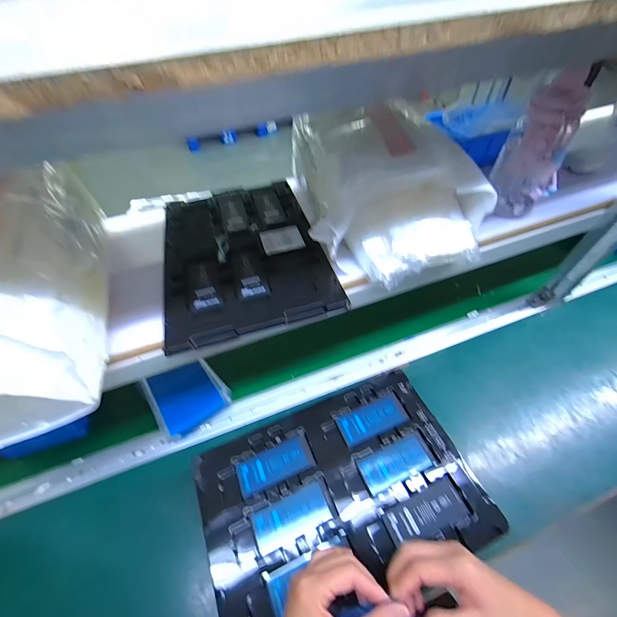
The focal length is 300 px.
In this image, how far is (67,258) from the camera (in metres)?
0.325

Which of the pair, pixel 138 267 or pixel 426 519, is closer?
pixel 426 519

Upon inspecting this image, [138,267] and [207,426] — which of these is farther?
[207,426]

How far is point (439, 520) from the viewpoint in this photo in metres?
0.357

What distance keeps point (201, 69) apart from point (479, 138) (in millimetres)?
585

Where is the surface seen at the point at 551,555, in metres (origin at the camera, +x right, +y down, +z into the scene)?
(0.877, 0.891, 1.077)

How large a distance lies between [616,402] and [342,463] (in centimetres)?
50.4

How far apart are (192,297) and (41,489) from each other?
409 mm

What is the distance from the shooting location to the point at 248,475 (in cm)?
39.3

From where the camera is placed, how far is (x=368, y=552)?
0.339 metres

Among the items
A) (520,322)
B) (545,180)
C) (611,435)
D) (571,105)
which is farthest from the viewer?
(520,322)

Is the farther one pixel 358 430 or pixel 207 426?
pixel 207 426

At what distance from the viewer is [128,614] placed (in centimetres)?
54.1

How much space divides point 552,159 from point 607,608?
4.953 feet

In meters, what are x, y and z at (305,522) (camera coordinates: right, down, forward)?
(-0.003, 0.259, 0.362)

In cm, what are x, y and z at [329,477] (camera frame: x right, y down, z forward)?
(2.7, 21.8, 38.7)

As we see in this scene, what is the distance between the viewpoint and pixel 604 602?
1.000m

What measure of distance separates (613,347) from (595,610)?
1.128 m

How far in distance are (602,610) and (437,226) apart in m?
1.518

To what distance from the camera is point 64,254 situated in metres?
0.323

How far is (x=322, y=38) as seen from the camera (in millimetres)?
166

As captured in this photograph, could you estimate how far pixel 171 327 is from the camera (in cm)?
37.1

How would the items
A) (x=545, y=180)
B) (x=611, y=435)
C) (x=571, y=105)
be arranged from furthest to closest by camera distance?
(x=611, y=435)
(x=545, y=180)
(x=571, y=105)
